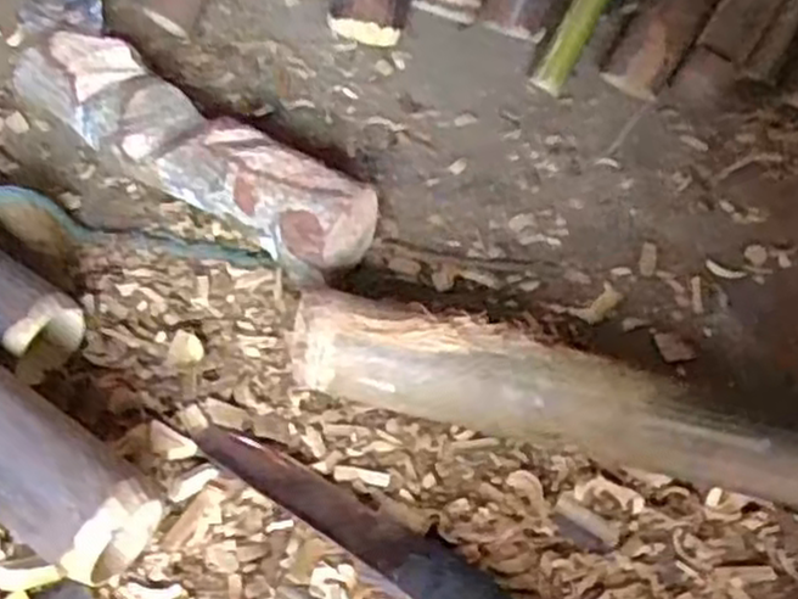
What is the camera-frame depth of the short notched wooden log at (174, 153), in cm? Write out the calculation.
Opposite edges: (23, 48), (368, 250)
True size across the line of sight ~ 30.6 cm
Size in the image = sqrt((368 - 23)**2 + (250 - 48)**2) = 400 px
Focal length ~ 940 px
Distance = focal length * true size / size in the image = 940 * 30.6 / 400 = 71.9 cm
